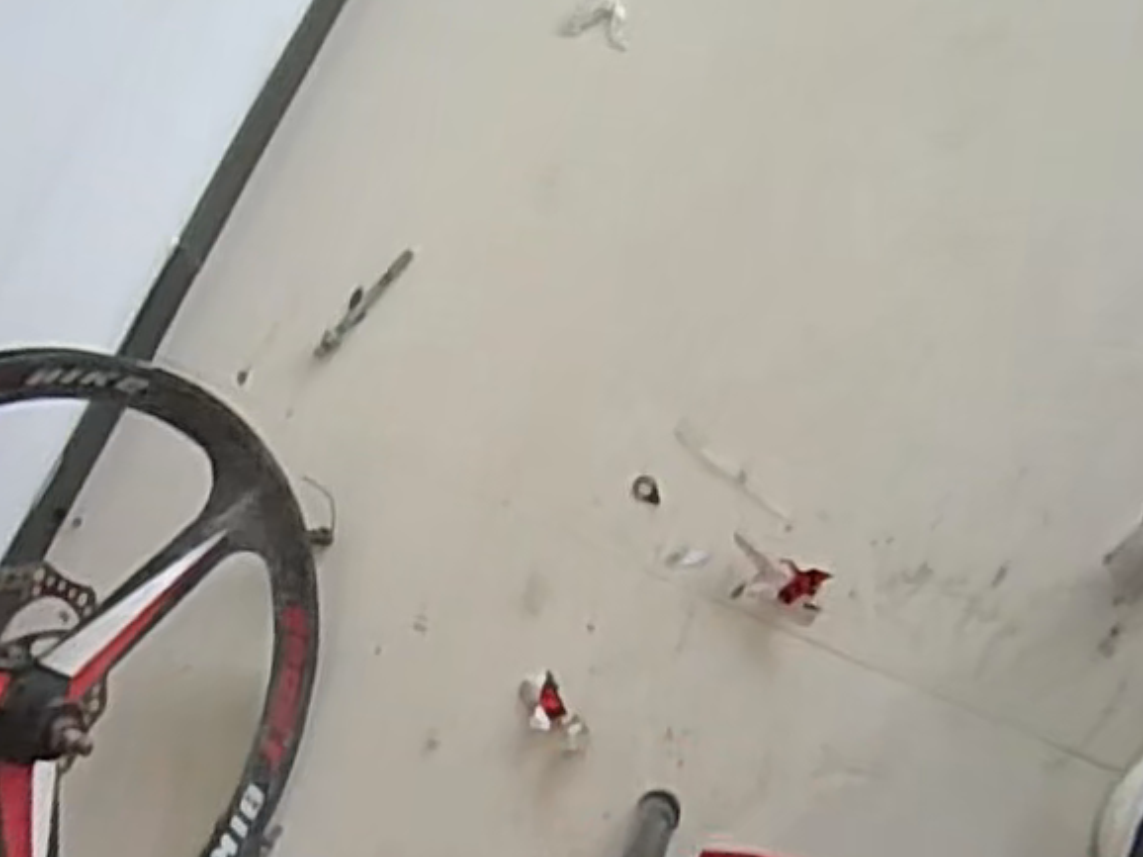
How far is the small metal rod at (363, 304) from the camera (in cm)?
99.7
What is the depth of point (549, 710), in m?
0.882
